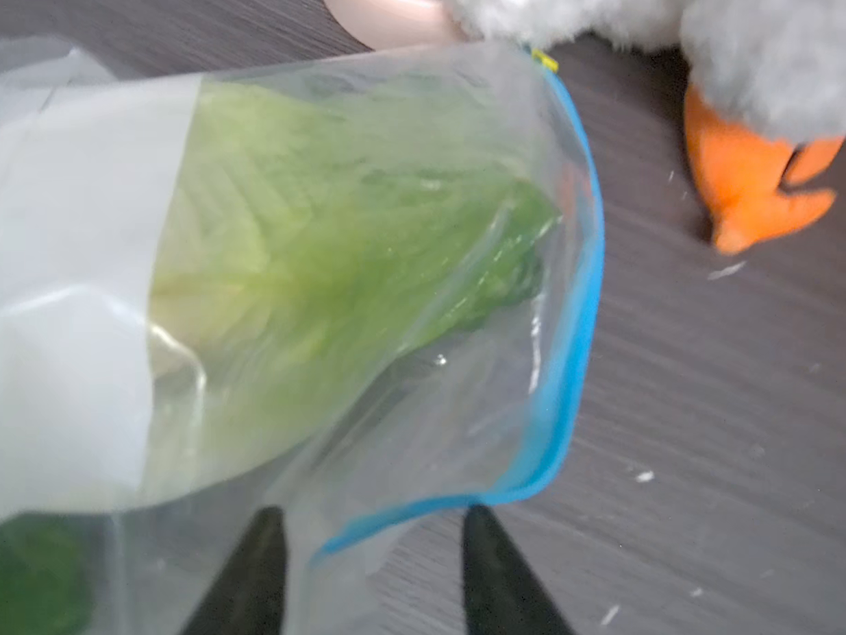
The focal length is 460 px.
For the fingertips to meet the white plush bear, what sideways, vertical and forward/back shift is required? Right: 14.9 cm, up: 8.6 cm, forward: 10.7 cm.
How far apart are the jaw tips and the orange plush seen at (753, 208)? 23.9 cm.
